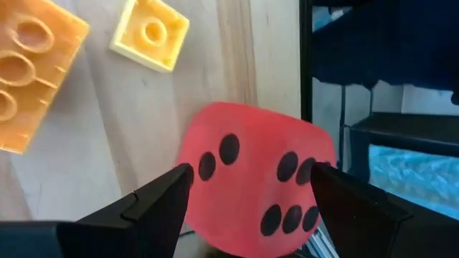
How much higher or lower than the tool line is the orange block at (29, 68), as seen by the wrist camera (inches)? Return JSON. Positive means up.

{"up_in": 1.9}

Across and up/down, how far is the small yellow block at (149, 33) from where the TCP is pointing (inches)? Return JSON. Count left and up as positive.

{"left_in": 2.2, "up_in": 2.5}

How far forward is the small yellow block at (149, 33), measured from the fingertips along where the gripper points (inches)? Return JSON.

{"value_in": 1.6}

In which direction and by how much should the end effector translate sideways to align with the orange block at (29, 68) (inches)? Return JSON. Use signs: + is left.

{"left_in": 3.8}

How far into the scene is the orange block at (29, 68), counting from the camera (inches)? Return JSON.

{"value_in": 3.9}

